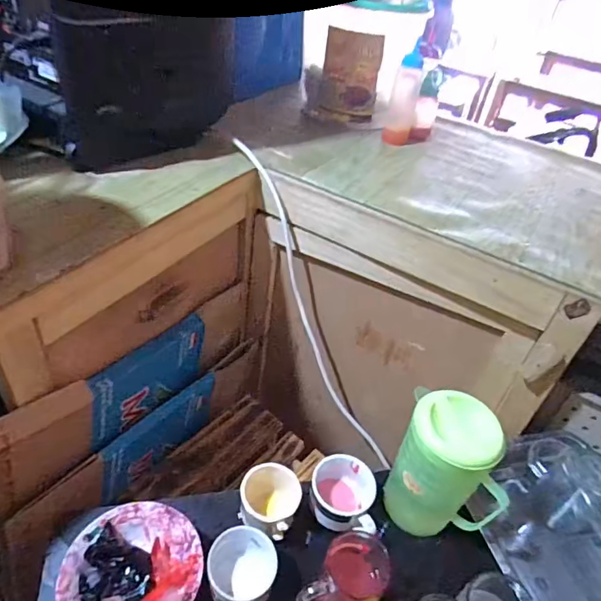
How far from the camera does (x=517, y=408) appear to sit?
2.594ft

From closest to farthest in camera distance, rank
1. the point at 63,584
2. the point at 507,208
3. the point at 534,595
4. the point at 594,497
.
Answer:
the point at 63,584 → the point at 534,595 → the point at 594,497 → the point at 507,208

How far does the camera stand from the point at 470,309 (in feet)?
2.607

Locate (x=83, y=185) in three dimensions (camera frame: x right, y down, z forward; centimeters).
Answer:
(-32.6, -17.3, 72.3)

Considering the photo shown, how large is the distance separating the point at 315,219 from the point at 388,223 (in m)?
0.132

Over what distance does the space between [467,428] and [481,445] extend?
2.4 centimetres

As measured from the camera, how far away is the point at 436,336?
2.891ft

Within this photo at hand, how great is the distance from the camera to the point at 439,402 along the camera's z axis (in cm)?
60.3

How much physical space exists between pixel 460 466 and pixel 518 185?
24.19 inches

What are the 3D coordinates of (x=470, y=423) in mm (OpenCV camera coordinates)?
(208, 151, 592)

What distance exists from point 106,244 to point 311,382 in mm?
562

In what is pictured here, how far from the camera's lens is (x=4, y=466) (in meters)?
0.576

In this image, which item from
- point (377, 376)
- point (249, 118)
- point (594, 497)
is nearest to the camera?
point (594, 497)

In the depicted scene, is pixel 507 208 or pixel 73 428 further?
pixel 507 208

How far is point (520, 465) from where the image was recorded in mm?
798

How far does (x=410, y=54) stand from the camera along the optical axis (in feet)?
3.126

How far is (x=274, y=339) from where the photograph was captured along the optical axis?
1047 mm

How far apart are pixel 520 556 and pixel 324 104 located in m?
0.912

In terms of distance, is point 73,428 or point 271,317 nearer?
point 73,428

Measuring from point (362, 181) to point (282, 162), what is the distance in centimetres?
14.7

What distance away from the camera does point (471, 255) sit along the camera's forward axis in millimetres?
723

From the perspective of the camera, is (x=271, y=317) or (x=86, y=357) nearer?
(x=86, y=357)

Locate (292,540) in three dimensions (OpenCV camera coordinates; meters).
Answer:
(-0.011, 0.322, 0.646)
